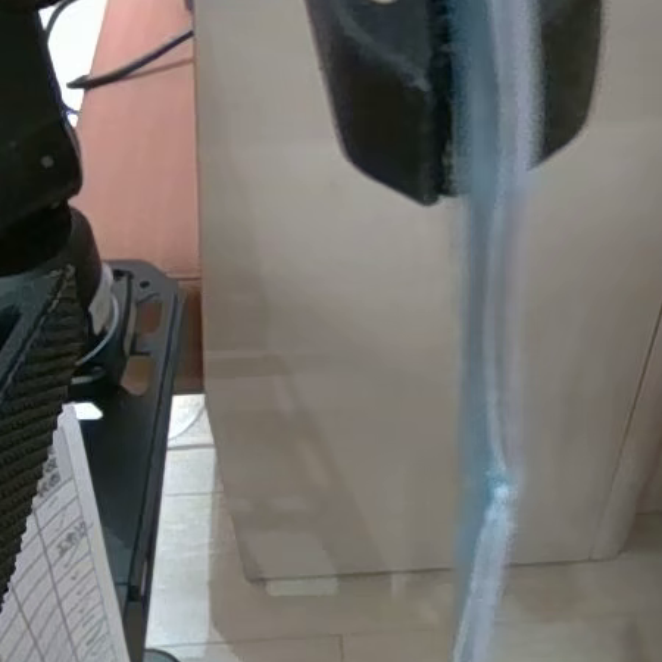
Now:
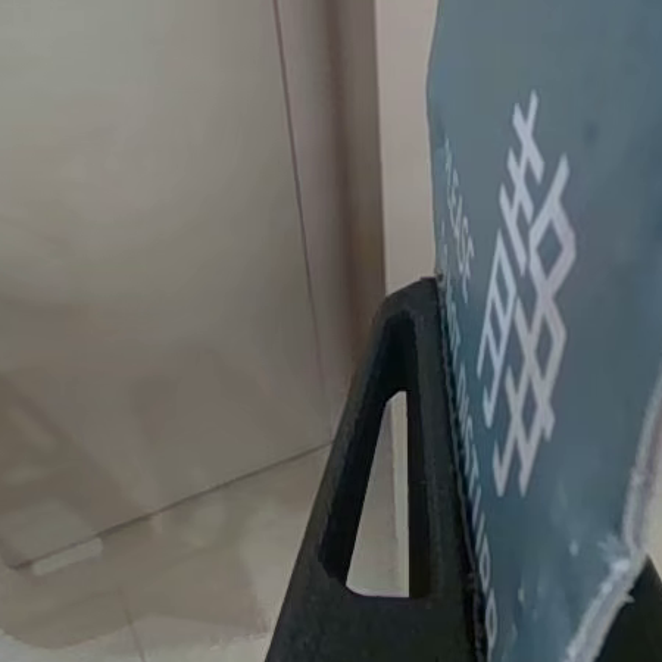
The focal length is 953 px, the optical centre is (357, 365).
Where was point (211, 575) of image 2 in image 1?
[432, 657]
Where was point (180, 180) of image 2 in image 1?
[547, 280]
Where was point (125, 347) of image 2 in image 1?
[430, 418]
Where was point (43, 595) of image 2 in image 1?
[269, 617]
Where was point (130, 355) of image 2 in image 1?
[431, 426]
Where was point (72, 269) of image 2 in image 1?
[410, 335]
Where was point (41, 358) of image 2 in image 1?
[349, 406]
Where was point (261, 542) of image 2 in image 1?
[492, 641]
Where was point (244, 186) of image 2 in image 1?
[609, 301]
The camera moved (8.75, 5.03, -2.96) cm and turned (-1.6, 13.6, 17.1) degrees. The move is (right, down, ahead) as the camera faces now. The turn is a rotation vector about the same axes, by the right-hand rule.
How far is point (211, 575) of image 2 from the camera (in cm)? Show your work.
Same point in image 1: (432, 657)
Lens distortion: small
With the camera's turn undone = (432, 657) rotated by (1.6, -13.6, -17.1) degrees = (287, 627)
Shift in x = 287 − 211 = 76 px
Pixels from centre = 287 − 357 = -70 px
Depth = (focal length × move right − pixels from centre × move ahead) / shift = (953 × 8.75 − (-70) × (-2.96)) / 76 = (8338.75 − 207.2) / 76 = 8131.55 / 76 = 107.0 cm
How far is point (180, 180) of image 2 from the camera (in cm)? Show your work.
Same point in image 1: (547, 280)
Lens distortion: small
With the camera's turn undone = (547, 280) rotated by (1.6, -13.6, -17.1) degrees = (285, 237)
Shift in x = 285 − 180 = 105 px
Pixels from centre = 285 − 357 = -72 px
Depth = (focal length × move right − pixels from centre × move ahead) / shift = (953 × 8.75 − (-72) × (-2.96)) / 105 = (8338.75 − 213.12) / 105 = 8125.63 / 105 = 77.4 cm
